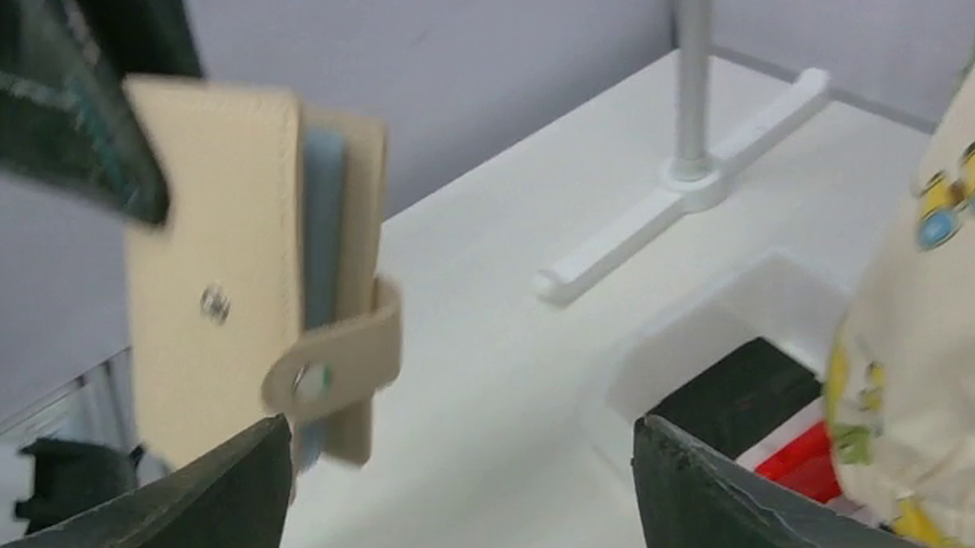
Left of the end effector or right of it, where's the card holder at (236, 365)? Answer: left
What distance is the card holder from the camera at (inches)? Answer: 7.0in
